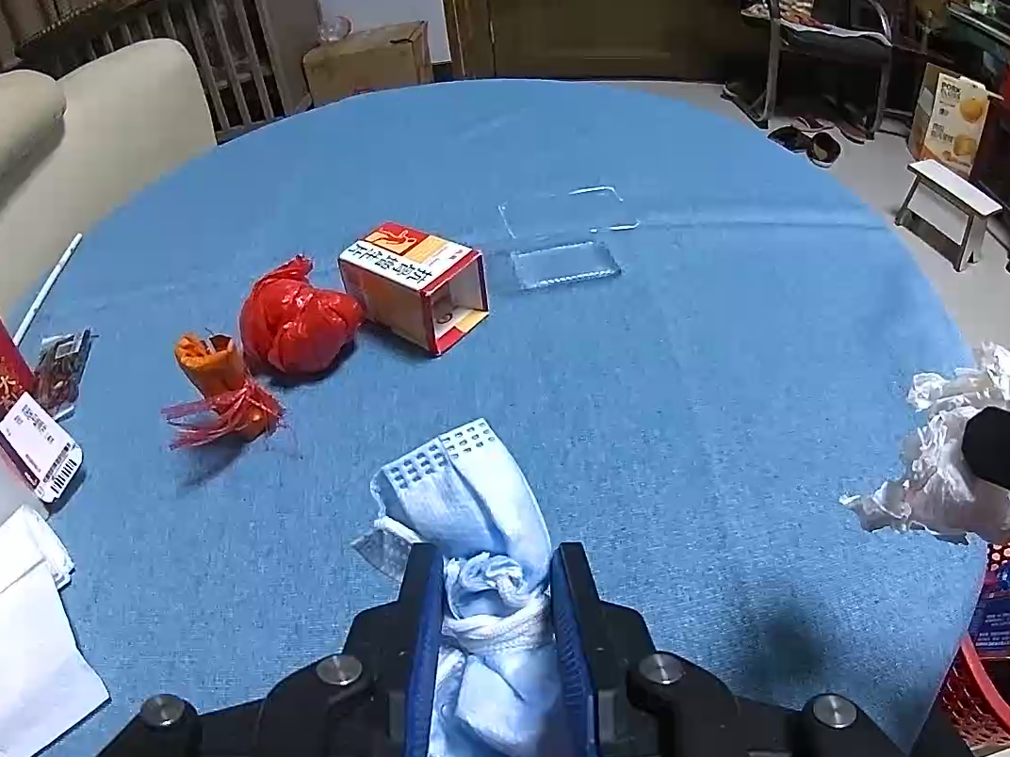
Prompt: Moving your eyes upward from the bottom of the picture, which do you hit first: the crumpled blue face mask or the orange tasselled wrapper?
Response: The crumpled blue face mask

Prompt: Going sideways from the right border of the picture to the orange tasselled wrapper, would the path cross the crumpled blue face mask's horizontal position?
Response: Yes

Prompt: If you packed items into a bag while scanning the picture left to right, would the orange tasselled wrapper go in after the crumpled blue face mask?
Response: No

